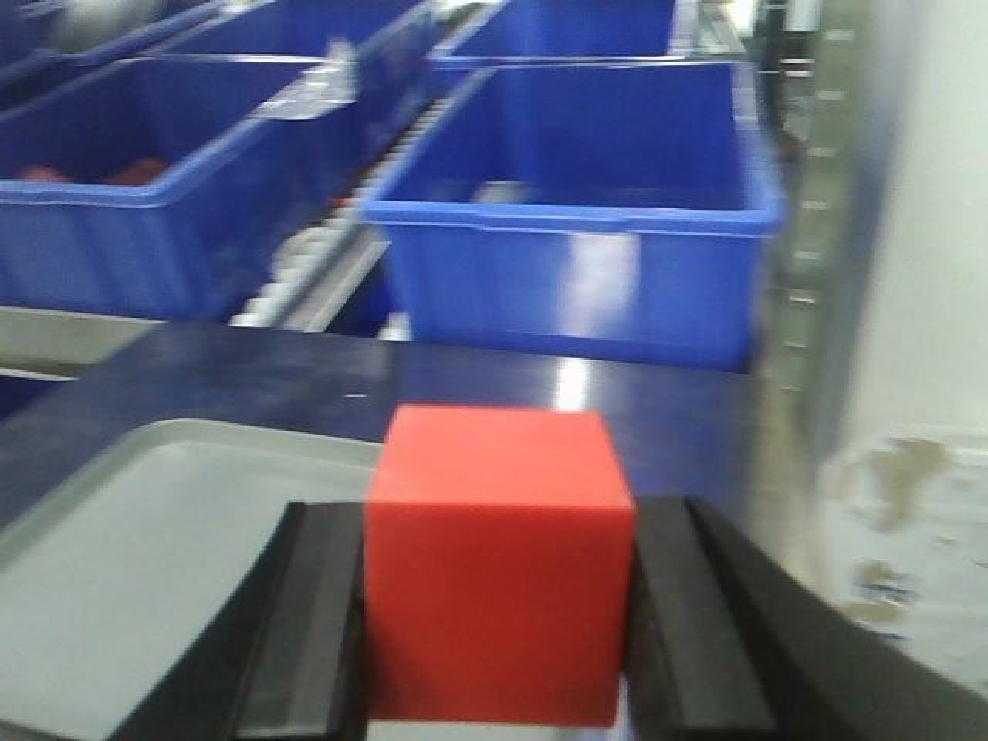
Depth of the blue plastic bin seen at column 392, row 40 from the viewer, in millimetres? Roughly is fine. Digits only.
1221
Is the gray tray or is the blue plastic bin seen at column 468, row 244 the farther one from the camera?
blue plastic bin
